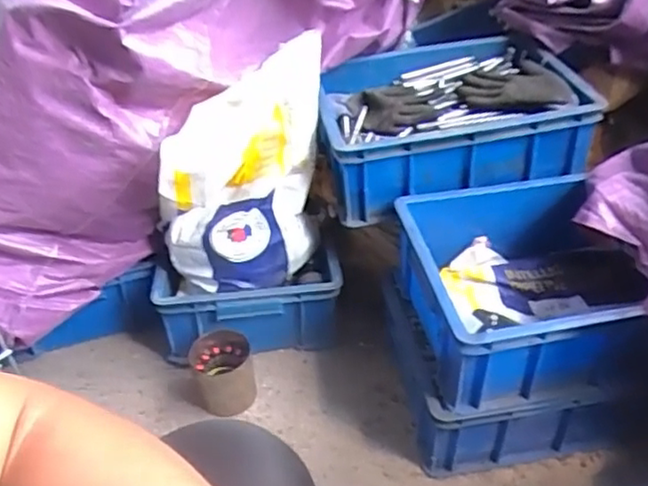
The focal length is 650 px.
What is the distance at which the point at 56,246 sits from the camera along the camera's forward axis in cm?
94.8

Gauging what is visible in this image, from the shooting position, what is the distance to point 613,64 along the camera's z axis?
3.437 ft

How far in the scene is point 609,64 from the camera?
41.51 inches

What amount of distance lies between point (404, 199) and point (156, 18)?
0.417m

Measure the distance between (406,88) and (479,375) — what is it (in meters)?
0.521

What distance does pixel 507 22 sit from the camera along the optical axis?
3.726 ft

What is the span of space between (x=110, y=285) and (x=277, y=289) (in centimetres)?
27.1

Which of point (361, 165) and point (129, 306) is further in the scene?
point (129, 306)

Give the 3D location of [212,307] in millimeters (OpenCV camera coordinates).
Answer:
(-172, 100, 1002)

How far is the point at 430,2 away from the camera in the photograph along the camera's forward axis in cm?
137.7

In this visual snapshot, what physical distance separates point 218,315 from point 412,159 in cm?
38.4

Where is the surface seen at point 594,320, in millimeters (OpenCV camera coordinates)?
(309, 88, 741)

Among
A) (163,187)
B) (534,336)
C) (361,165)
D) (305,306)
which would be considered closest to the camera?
(534,336)

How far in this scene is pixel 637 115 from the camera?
1.115 m

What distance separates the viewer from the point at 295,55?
883mm

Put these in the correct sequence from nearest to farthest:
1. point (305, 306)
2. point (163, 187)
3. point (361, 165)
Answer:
point (163, 187)
point (361, 165)
point (305, 306)

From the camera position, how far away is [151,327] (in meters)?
1.076

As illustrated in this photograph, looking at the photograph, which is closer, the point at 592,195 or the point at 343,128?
the point at 592,195

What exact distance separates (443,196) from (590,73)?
365 mm

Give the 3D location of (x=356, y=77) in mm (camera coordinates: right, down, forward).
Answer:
(54, -277, 1090)

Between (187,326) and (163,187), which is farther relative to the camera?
(187,326)

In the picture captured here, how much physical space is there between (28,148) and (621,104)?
0.955 m

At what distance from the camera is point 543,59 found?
3.408ft
